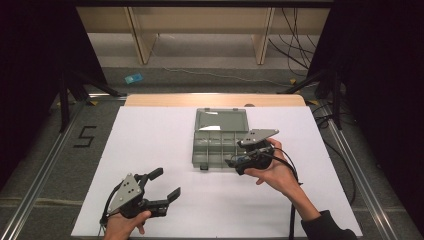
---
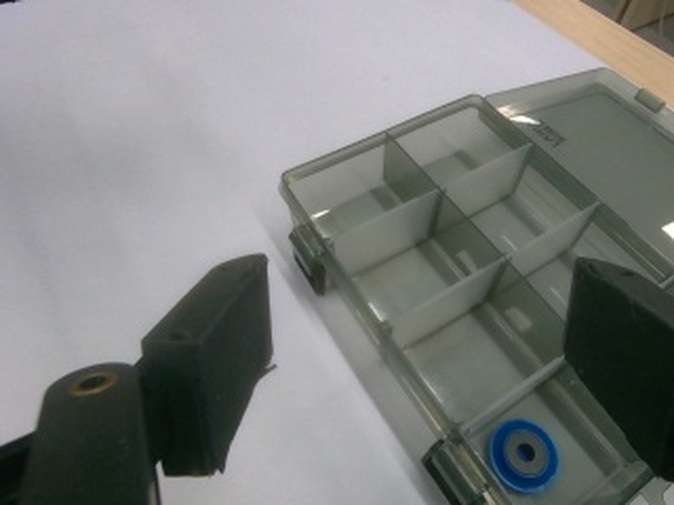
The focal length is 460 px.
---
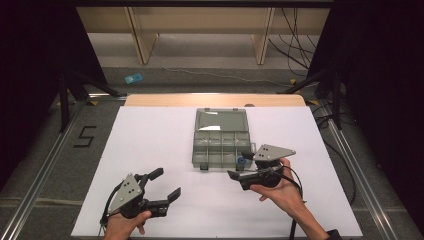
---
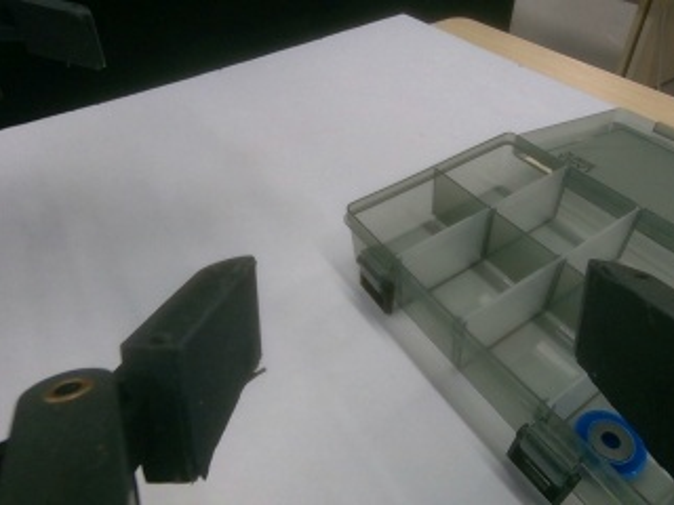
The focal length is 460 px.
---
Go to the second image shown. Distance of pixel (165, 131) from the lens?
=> Around 12.2 in
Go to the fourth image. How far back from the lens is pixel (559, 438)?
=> Around 6.2 in
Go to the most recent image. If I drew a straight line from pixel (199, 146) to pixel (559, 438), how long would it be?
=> Around 13.5 in
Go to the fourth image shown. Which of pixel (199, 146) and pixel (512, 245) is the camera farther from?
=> Pixel (199, 146)
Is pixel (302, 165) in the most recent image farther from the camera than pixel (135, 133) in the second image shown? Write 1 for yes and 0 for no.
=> 1
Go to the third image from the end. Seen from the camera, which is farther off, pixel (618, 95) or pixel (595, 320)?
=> Pixel (618, 95)
